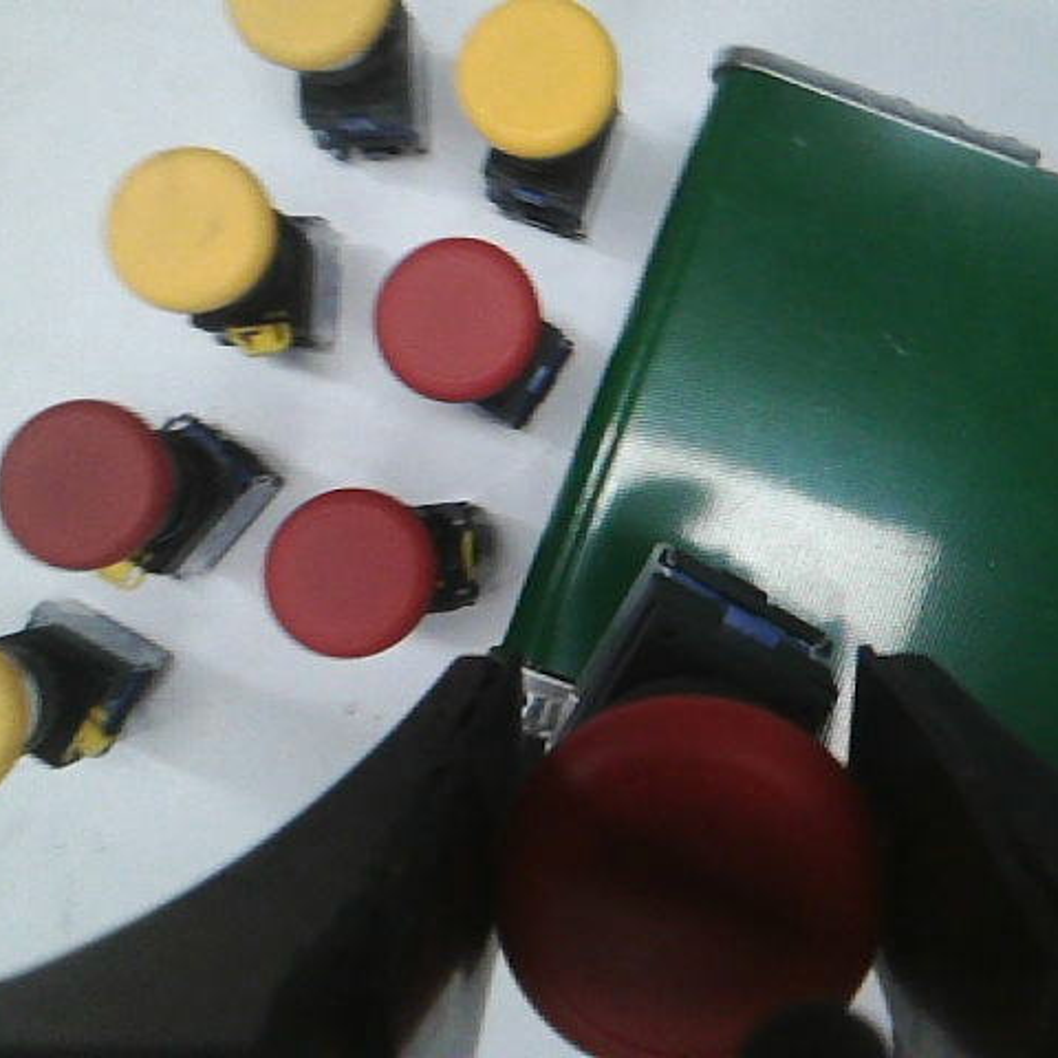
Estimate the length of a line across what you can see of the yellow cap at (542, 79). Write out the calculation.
Actual size ≈ 3.6 cm
Opposite edges: (457, 79), (616, 79)
Apparent size = 616 − 457 = 159 px
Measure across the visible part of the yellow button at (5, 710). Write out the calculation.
Actual size ≈ 2.7 cm
Opposite edges: (5, 653), (5, 774)
Apparent size = 774 − 653 = 121 px
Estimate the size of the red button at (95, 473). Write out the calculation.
Actual size ≈ 3.7 cm
Opposite edges: (23, 546), (145, 424)
Apparent size = √((145 − 23)² + (546 − 424)²) = 173 px
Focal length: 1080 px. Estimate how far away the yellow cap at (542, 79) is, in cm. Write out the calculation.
Depth = focal length × actual size / apparent size = 1080 × 3.6 / 159 = 24.5 cm
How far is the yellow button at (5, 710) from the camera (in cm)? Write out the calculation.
Depth = focal length × actual size / apparent size = 1080 × 2.7 / 121 = 24.1 cm
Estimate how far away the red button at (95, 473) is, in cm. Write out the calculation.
Depth = focal length × actual size / apparent size = 1080 × 3.7 / 173 = 23.1 cm
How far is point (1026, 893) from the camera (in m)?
0.076
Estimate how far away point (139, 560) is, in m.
0.277
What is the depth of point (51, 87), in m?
0.321
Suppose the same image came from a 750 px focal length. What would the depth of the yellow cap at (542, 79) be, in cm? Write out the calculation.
Depth = focal length × actual size / apparent size = 750 × 3.6 / 159 = 17.0 cm
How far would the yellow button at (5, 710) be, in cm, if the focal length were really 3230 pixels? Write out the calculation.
Depth = focal length × actual size / apparent size = 3230 × 2.7 / 121 = 72.1 cm
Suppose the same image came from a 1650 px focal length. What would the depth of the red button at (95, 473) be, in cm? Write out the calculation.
Depth = focal length × actual size / apparent size = 1650 × 3.7 / 173 = 35.3 cm
